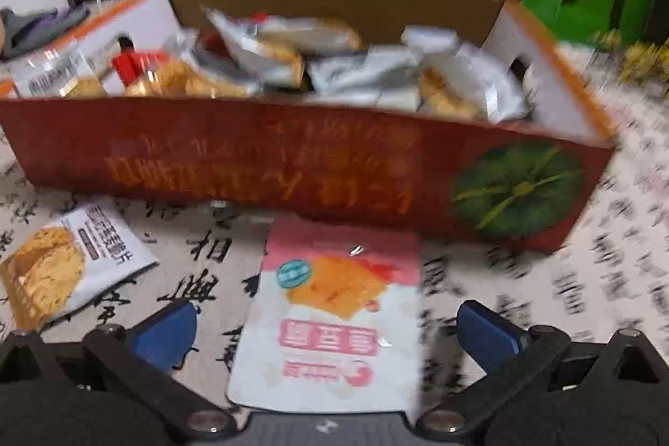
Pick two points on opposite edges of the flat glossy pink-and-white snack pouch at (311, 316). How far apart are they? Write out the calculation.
Physical span ≈ 7.1 cm
Endpoints: (249, 310), (420, 327)
Span in pixels = sqrt((420 - 249)^2 + (327 - 310)^2) = 172 px
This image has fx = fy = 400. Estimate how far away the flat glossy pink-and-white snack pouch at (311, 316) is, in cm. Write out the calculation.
Depth = focal length * physical span / span in pixels = 400 * 7.1 / 172 = 16.5 cm
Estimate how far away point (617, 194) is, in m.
0.220
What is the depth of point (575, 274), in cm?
17.5
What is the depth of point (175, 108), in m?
0.154
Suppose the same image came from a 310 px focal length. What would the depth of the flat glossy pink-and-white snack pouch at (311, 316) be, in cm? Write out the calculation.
Depth = focal length * physical span / span in pixels = 310 * 7.1 / 172 = 12.8 cm
